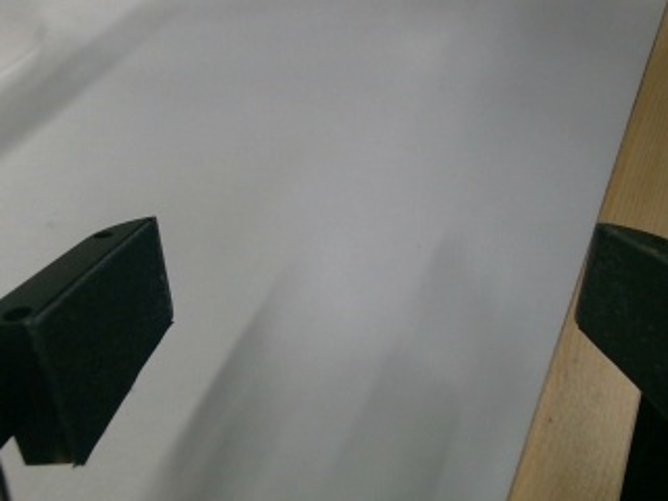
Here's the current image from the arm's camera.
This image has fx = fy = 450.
**Question:** Do you see a white sheet anywhere?
**Answer:** Yes

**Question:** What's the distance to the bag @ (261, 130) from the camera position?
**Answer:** Bag not found

